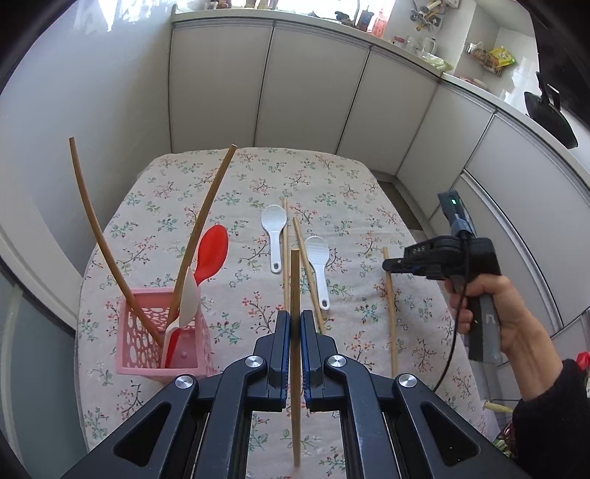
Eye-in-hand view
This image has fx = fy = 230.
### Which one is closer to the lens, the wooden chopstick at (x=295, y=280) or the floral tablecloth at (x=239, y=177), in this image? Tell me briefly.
Going with the wooden chopstick.

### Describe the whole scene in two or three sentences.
A table with a flowery cover stands in a kitchen, with pale cabinets and a counter behind it. A pink container holding utensils sits on the left, and white utensils and wooden sticks lie on the table. A black gripper reaches in from the bottom, and a person's hand holds another black device on the right.

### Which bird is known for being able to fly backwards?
The hummingbird is known for being able to fly backwards.

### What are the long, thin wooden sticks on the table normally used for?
They look like chopsticks, which are normally used for picking up food when cooking or eating.

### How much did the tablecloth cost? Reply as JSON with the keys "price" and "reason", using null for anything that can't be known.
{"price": null, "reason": "The photo can't show what the tablecloth cost."}

